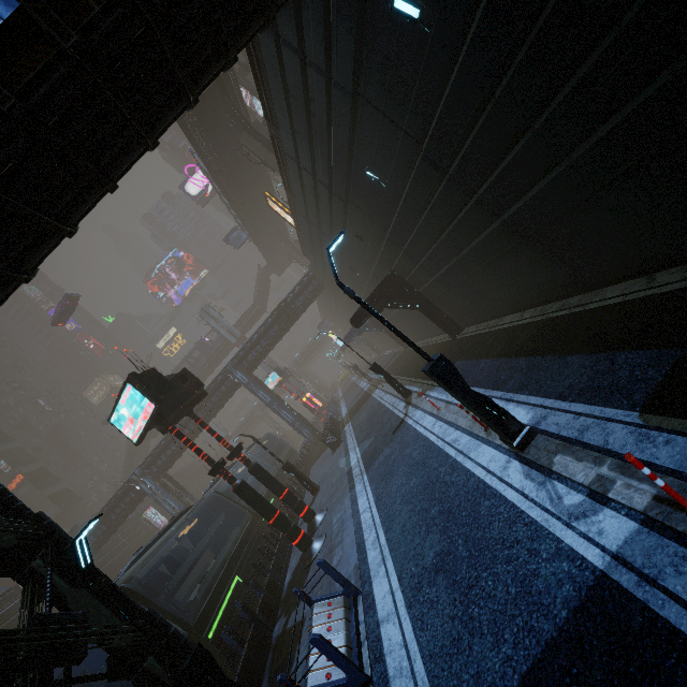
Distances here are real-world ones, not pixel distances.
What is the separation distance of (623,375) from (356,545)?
8271 millimetres

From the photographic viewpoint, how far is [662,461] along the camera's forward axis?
4414 millimetres

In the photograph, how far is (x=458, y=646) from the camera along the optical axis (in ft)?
16.3

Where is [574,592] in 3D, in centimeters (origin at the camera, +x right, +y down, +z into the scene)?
(280, 301, 416)

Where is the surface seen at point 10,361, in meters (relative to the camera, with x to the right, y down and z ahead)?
(-77.32, 4.11, 79.69)

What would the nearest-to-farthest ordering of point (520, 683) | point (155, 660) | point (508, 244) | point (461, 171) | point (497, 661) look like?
point (520, 683) < point (497, 661) < point (155, 660) < point (461, 171) < point (508, 244)

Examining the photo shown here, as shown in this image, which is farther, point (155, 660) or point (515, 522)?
point (155, 660)

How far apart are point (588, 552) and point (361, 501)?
9.21 metres

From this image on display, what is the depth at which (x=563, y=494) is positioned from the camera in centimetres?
533

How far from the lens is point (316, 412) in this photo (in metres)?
42.3

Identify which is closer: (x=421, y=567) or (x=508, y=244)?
(x=421, y=567)

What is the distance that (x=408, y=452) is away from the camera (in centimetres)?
1216

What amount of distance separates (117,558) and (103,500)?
47.0 meters

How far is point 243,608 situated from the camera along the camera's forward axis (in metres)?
11.0

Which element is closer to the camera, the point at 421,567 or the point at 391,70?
the point at 421,567

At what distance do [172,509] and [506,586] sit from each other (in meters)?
36.2

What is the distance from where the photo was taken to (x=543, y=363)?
340 inches

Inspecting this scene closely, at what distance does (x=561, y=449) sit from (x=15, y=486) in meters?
84.6

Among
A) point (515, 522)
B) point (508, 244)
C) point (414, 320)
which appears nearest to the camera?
point (515, 522)

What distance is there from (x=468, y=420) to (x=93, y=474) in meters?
94.0

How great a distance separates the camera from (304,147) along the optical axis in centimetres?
1373

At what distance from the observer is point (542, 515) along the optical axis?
5352 mm

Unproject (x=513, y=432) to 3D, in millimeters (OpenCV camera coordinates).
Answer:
(3378, 1758, 6820)
